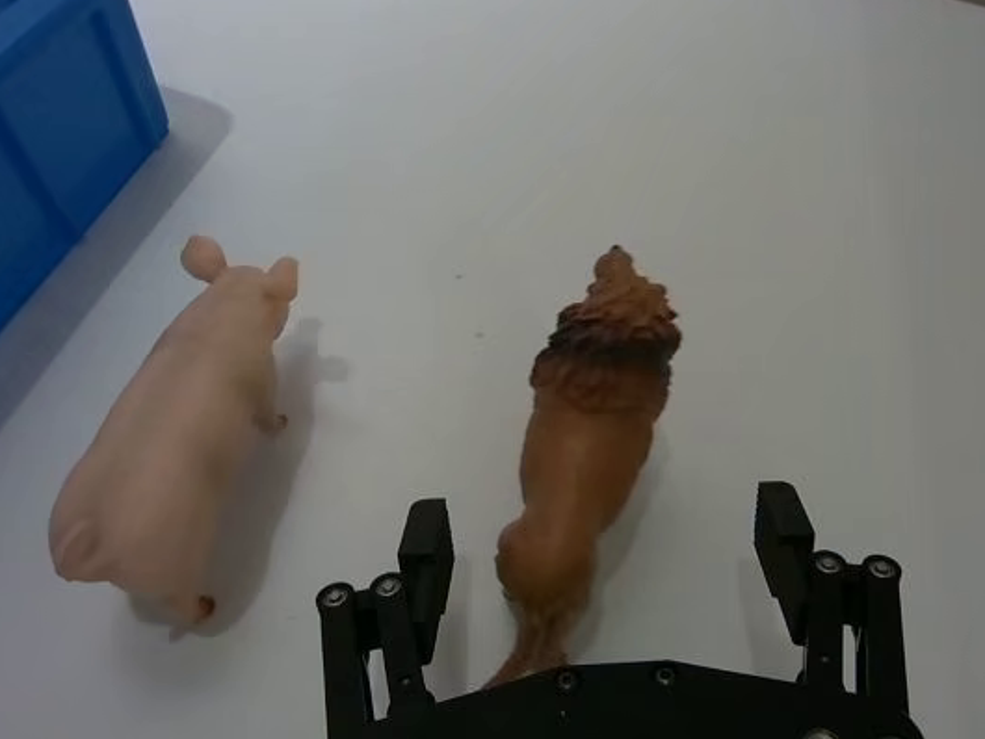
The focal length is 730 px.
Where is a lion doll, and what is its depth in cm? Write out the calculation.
Pixel: (590, 439)
Opposite edges: (521, 453), (632, 490)
Size in pixels = sqrt((632 - 521)^2 + (490 - 453)^2) = 117 px
Actual size: about 2.8 cm
Depth = focal length * actual size / size in pixels = 730 * 2.8 / 117 = 17.5 cm
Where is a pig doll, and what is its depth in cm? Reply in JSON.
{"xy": [168, 439], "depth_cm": 15.5}
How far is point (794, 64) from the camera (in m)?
0.360
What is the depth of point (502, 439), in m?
0.221
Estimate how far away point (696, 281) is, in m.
0.270
